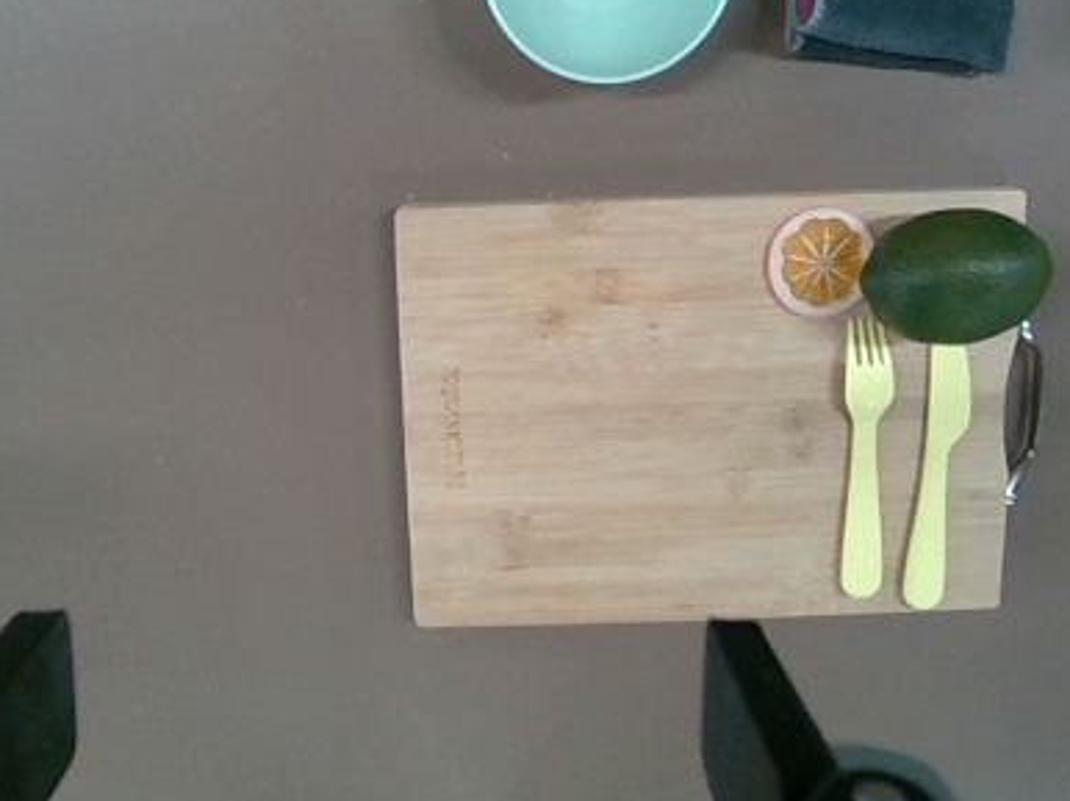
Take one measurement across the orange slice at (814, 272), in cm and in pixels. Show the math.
Real span ≈ 5.6 cm
Edges: (805, 313), (829, 207)
Apparent span = √((829 - 805)² + (313 - 207)²) = 109 px
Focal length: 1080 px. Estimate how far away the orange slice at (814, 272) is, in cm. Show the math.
Depth = focal length · real span / apparent span = 1080 · 5.6 / 109 = 55.5 cm
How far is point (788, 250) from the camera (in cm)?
55.7
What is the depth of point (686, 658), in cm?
61.8
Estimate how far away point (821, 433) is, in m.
0.579
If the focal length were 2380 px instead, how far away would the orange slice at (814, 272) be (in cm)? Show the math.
Depth = focal length · real span / apparent span = 2380 · 5.6 / 109 = 122.3 cm
